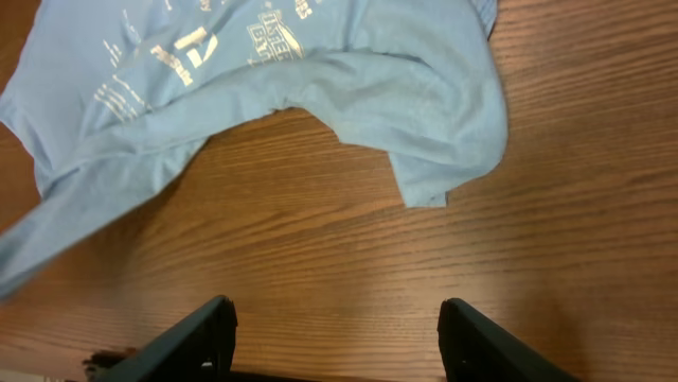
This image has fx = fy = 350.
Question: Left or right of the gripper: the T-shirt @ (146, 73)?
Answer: Left

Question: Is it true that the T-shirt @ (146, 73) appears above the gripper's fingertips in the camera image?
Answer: Yes

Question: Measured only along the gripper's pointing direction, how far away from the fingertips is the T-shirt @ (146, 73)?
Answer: 0.343 metres

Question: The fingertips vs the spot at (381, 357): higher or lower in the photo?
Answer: Higher

